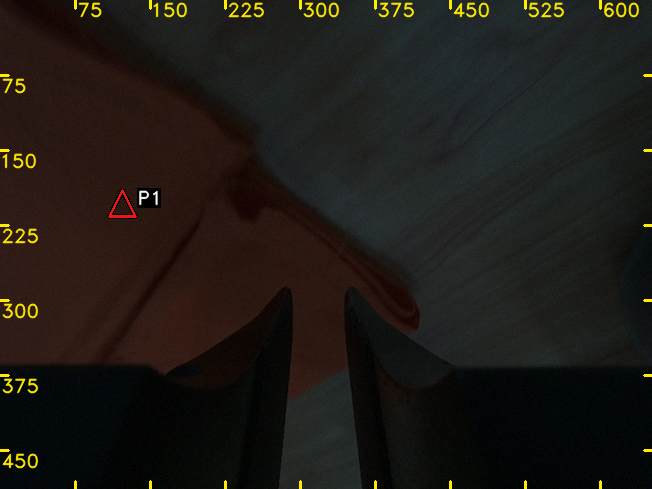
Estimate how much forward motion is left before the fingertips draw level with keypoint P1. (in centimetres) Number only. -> 4.7
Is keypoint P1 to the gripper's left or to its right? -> left
